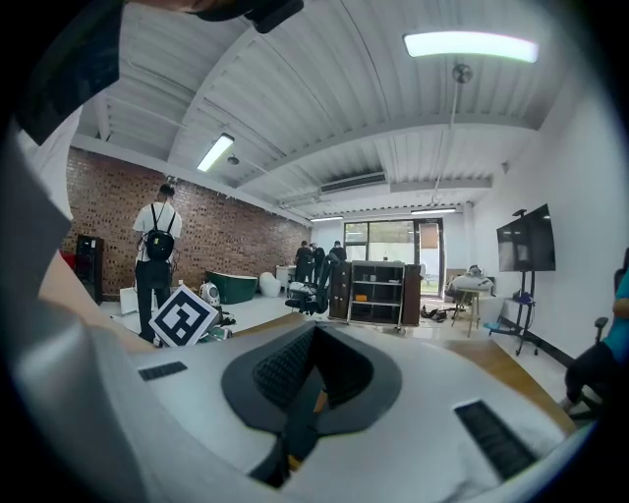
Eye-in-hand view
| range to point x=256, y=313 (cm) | 264 |
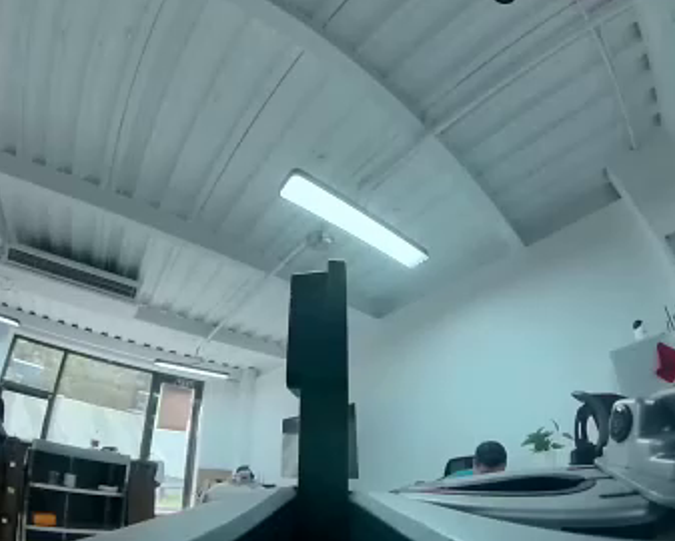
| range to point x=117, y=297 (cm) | 282 |
